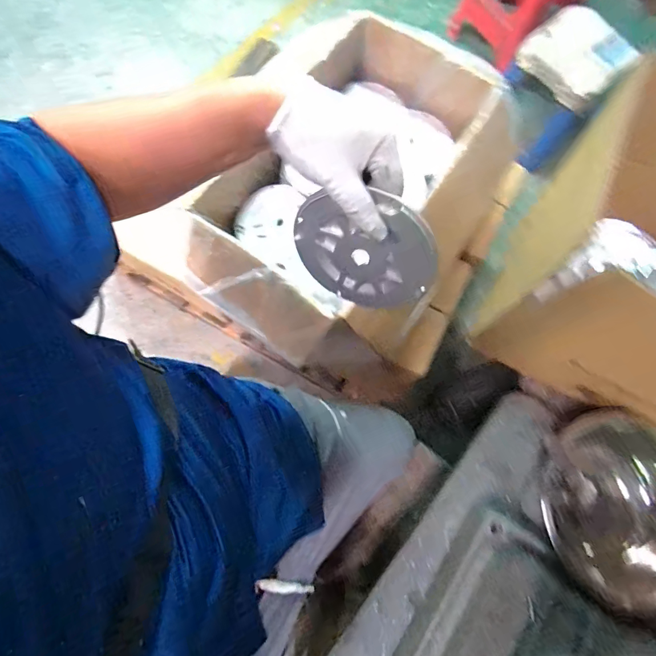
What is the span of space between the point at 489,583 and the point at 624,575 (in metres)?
0.184

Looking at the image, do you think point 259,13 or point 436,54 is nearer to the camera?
point 436,54

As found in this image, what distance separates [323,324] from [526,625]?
436 millimetres

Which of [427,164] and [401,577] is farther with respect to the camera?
[427,164]

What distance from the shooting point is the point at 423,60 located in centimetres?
63.1

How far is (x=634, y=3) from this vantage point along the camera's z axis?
1340mm

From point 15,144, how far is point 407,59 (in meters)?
0.584

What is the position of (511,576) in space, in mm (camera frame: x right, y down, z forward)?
(232, 313, 501)

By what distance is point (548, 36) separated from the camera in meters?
1.205

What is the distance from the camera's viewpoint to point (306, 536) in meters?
0.552

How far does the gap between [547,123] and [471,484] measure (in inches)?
49.66

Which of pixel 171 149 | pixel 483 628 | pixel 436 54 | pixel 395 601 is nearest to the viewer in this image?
pixel 171 149

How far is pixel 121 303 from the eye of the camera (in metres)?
1.274

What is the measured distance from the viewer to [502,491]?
0.566 meters

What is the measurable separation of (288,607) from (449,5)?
6.505 feet

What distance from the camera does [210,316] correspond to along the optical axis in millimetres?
1196

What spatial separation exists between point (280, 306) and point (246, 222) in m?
0.183

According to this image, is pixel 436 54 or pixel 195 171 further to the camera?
pixel 436 54

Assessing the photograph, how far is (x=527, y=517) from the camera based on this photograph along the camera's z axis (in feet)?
1.786

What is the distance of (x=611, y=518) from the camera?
568 mm

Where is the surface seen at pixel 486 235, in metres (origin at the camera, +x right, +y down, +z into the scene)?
(0.307, -0.179, 0.771)

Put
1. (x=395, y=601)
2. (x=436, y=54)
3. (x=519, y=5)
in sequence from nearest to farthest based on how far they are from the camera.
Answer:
(x=395, y=601) < (x=436, y=54) < (x=519, y=5)

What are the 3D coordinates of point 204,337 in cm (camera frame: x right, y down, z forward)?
(-41.0, 3.1, 132.2)
